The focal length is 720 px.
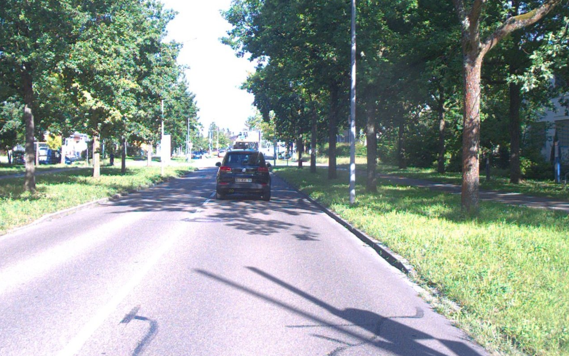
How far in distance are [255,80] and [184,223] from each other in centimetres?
3217

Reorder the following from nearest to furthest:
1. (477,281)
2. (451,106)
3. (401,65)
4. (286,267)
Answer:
(477,281) → (286,267) → (401,65) → (451,106)

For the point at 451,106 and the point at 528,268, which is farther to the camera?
the point at 451,106

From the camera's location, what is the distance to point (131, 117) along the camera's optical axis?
118 ft

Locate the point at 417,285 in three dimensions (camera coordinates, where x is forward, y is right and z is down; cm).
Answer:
(910, 167, 128)

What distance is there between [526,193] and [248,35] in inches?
466

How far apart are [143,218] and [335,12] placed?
9.03 metres

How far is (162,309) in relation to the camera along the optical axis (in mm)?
7187

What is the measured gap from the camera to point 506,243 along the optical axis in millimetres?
11193

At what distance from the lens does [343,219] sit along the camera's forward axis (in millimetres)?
17120

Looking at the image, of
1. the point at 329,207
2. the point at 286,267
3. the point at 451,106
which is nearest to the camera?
the point at 286,267

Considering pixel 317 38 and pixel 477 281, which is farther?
pixel 317 38

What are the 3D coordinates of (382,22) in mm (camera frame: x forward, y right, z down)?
(26278, 3594, -5462)

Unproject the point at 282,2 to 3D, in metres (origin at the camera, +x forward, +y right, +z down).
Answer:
(23.57, -0.05, -5.55)

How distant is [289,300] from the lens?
25.6ft

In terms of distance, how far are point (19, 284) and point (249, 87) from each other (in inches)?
1717

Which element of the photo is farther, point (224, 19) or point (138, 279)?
point (224, 19)

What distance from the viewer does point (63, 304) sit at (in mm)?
7370

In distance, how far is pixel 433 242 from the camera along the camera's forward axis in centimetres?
1166

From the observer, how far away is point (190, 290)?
8284 millimetres

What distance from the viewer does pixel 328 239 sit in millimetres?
13847

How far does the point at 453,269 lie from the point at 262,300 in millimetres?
2826

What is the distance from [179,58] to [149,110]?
3541 millimetres
